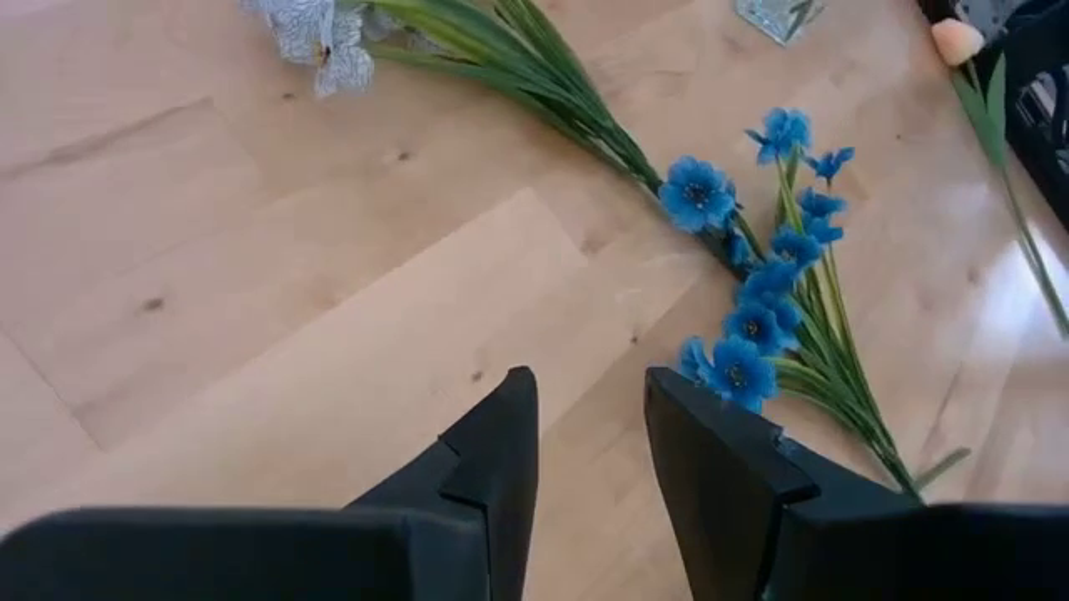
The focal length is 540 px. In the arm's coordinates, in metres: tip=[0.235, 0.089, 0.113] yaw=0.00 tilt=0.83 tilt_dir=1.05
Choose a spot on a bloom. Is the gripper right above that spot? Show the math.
Bloom: at (695, 194)
Going straight down, the gripper lands at: (410, 450)
Error right in the picture ≈ 0.129 m
Error up in the picture ≈ 0.132 m
Picture right, in the arm's axes = (cos(yaw), sin(yaw)) = (cos(0.00), sin(0.00)) = (1.000, 0.000)
Picture up, in the arm's axes = (-sin(yaw), cos(yaw)) = (0.000, 1.000)
Move = error right * picture right + error up * picture up = 0.129 * (1.000, 0.000) + 0.132 * (0.000, 1.000) = (0.129, 0.132) m
Goal = tip + move = (0.235, 0.089) + (0.129, 0.132) = (0.364, 0.221) m
Length of the move = sqrt(0.129^2 + 0.132^2) = 0.185 m
Lined up (within 0.02 m)? 0.185 >= 0.02, so no
